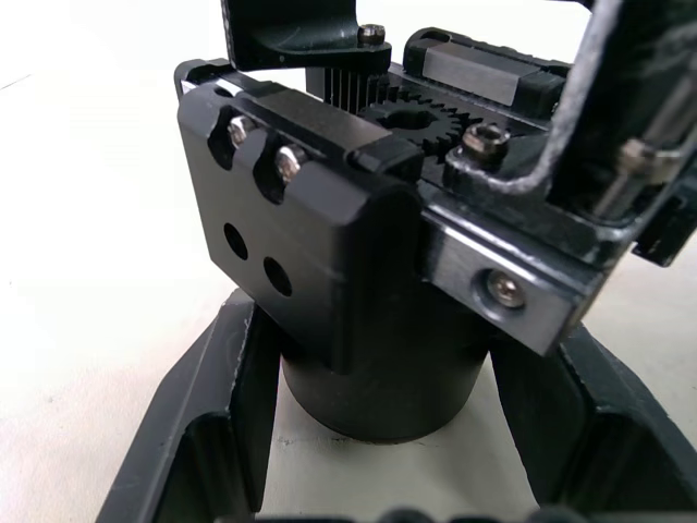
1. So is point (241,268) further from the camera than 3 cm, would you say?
Yes.
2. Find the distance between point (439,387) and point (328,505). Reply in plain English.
The segment joining point (439,387) and point (328,505) has a length of 3.3 cm.
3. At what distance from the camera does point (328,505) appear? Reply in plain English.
The z-distance from the camera to point (328,505) is 8.5 cm.
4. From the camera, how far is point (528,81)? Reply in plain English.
From the look of it, point (528,81) is 6.6 cm from the camera.
